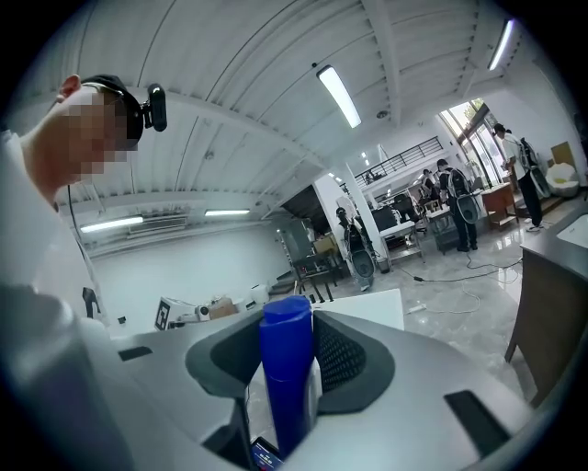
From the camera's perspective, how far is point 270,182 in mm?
3220

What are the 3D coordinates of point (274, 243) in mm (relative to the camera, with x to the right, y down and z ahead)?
(-655, 70, 5525)

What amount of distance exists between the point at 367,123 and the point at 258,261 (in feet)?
15.78

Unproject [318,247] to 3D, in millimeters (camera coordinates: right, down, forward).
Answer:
(731, 168, 3621)

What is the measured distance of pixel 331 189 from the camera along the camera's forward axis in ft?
14.33

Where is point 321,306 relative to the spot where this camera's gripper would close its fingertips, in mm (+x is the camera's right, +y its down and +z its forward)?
(296, 563, 1125)

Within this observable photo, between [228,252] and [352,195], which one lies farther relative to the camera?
[228,252]

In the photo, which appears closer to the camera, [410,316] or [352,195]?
[410,316]

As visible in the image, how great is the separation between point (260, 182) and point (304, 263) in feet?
7.22

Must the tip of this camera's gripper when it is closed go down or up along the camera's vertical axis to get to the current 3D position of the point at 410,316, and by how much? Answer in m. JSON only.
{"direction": "down", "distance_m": 0.748}

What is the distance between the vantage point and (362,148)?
98.08 inches

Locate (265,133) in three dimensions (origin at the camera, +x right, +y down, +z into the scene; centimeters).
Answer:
(-33.6, -147.1, 160.7)

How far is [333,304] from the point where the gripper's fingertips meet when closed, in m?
1.25

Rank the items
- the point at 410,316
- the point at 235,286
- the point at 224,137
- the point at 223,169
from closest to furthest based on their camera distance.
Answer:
1. the point at 410,316
2. the point at 224,137
3. the point at 223,169
4. the point at 235,286

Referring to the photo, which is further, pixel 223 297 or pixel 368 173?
pixel 368 173

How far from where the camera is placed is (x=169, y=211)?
236.1 cm

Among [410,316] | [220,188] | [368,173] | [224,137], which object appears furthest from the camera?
[368,173]

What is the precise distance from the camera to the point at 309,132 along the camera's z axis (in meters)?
2.01

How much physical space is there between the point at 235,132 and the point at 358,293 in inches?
124.88

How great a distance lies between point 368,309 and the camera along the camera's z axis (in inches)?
34.49

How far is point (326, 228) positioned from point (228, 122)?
14.965 ft

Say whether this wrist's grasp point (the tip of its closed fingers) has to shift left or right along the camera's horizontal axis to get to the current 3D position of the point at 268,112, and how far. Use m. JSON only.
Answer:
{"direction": "left", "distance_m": 0.274}

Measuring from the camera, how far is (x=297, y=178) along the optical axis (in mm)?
3488

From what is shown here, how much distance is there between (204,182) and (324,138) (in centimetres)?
239.7

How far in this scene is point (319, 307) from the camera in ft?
4.06

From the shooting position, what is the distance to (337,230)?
11.811 ft

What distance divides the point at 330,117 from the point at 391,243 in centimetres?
287.2
